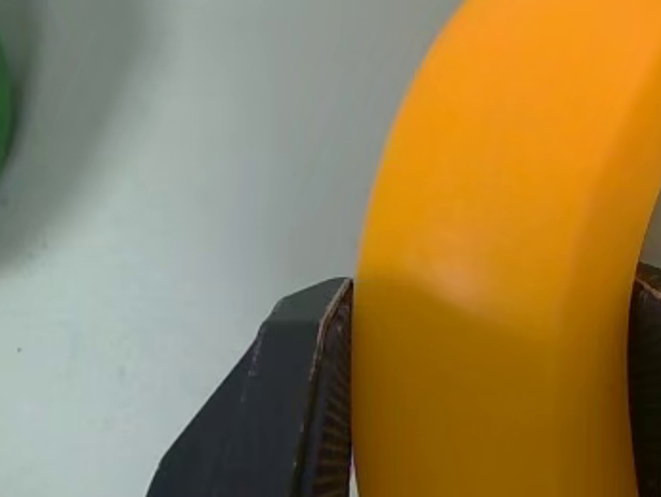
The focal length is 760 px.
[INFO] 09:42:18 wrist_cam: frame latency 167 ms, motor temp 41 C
1. How much more distant than the spot at x=528, y=241 is the spot at x=312, y=146?
The gap is 42 mm.
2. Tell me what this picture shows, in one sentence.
A smooth, curved orange object sits between the dark jaws of a gripper above a pale surface, with a bit of something green at the left edge.
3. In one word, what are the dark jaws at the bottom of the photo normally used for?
Gripping
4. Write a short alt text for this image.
Close-up of a curved orange object between black gripper jaws.
5. What distance is the point seen at x=522, y=364 from the camera at?
Looks like 79 mm.
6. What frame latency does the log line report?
The log line reports a frame latency of 167 ms.
